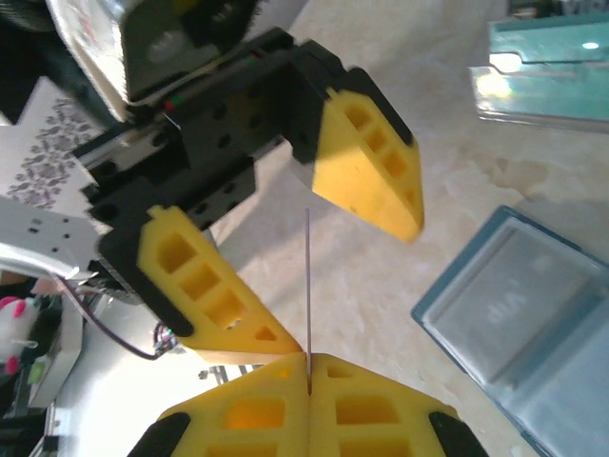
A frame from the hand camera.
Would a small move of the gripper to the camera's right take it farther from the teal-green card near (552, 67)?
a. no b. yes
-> a. no
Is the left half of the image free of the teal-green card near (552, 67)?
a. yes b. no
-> a. yes
